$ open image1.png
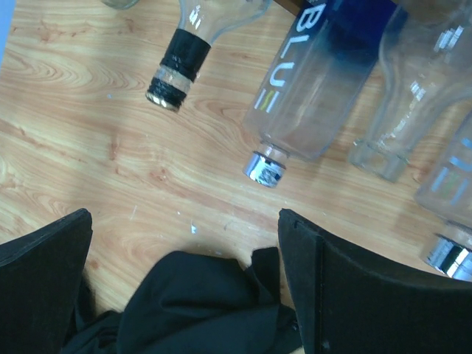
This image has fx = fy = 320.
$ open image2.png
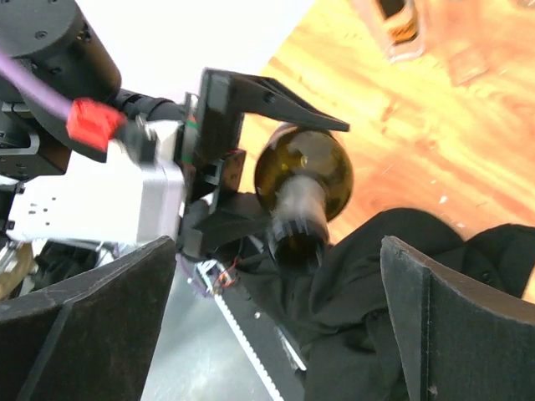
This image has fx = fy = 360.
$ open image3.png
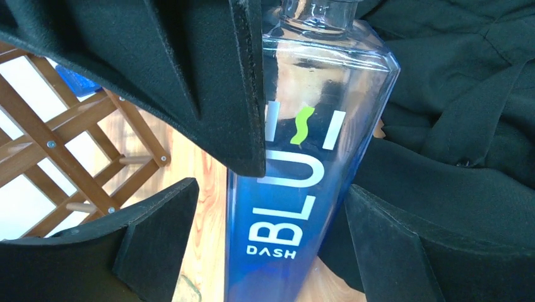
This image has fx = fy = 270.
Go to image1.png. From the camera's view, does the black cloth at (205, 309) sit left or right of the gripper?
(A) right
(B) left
A

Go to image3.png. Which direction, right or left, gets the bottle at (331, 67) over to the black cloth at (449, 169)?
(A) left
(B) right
B

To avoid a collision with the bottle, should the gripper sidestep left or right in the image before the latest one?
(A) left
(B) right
A

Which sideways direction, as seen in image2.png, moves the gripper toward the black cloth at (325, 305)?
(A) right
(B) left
A

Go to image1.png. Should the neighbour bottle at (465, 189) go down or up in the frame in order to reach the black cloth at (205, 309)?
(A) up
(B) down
B

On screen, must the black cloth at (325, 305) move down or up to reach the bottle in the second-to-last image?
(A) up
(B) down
A

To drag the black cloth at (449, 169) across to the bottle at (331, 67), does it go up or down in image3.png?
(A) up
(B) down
A

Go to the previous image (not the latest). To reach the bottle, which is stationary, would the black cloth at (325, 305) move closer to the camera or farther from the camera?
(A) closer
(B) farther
A

